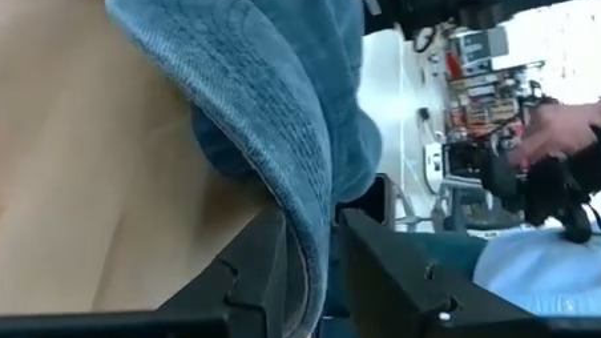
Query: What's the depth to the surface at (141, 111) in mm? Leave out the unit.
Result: 189
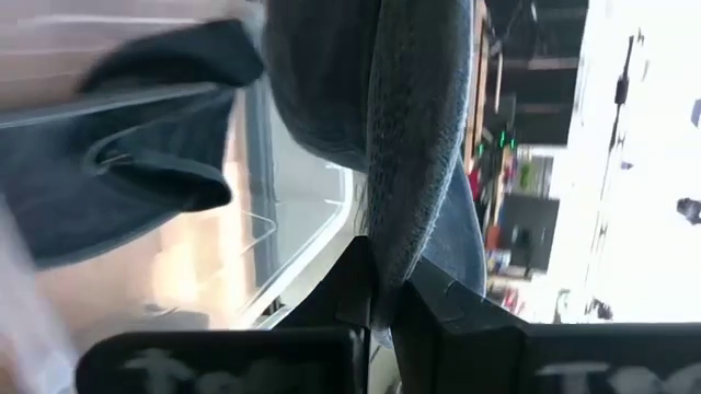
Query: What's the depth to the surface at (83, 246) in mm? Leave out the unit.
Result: 262
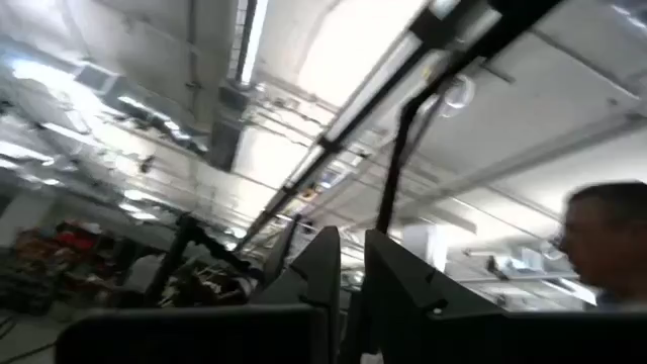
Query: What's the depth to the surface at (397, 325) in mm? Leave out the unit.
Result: 73
